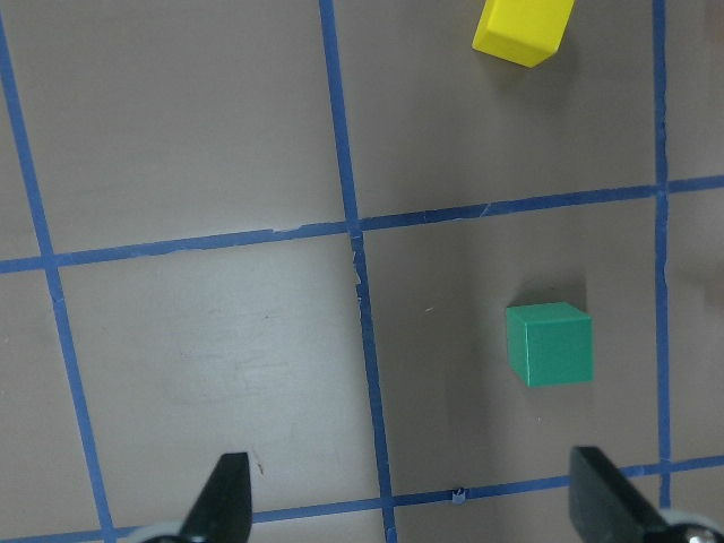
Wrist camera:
### How much is the width of the green block @ <549, 344>?
a) 22.7 cm
b) 6.7 cm
c) 12.4 cm
d) 41.8 cm
b) 6.7 cm

### how far the green block @ <549, 344> from the yellow block @ <520, 29>
a) 12.0 cm
b) 21.5 cm
b) 21.5 cm

